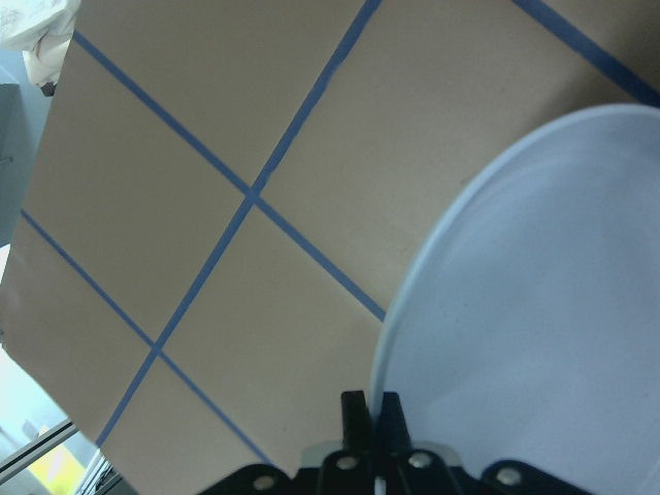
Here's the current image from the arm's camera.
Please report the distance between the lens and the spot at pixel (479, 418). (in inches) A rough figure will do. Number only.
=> 8
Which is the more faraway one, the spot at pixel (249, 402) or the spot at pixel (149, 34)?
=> spot at pixel (249, 402)
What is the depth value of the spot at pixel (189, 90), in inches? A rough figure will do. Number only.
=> 16
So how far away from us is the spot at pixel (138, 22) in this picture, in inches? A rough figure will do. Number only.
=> 16
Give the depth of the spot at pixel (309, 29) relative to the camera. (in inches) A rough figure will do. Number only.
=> 14
